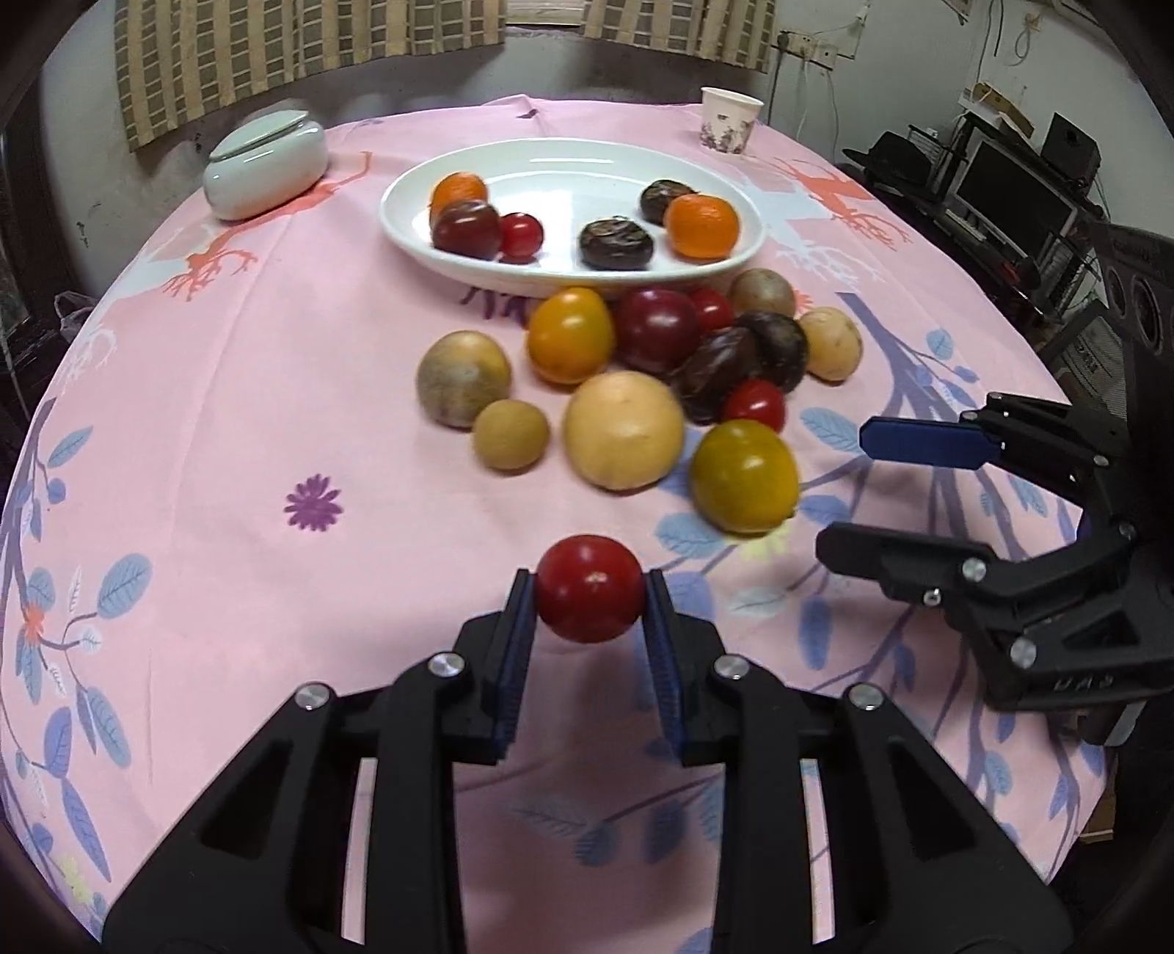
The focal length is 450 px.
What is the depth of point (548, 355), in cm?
17.9
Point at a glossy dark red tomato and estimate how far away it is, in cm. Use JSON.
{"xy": [523, 233], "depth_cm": 22.0}
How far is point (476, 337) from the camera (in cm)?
17.4
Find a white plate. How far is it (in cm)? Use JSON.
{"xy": [572, 183], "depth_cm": 31.3}
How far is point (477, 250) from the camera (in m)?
0.204
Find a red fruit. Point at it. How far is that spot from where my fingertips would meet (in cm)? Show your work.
Where the fingertips would meet: at (586, 583), depth ~ 13.1 cm
Red fruit: at (658, 332), depth ~ 18.2 cm
Forward = object depth - fingertip depth = 18.2 - 13.1 = 5.1 cm
Right of the fingertips ~ 3.0 cm
Down from the fingertips ~ -9.1 cm
Total distance = sqrt(forward**2 + right**2 + down**2) = sqrt(5.1**2 + 3.0**2 + (-9.1)**2) = 10.9 cm
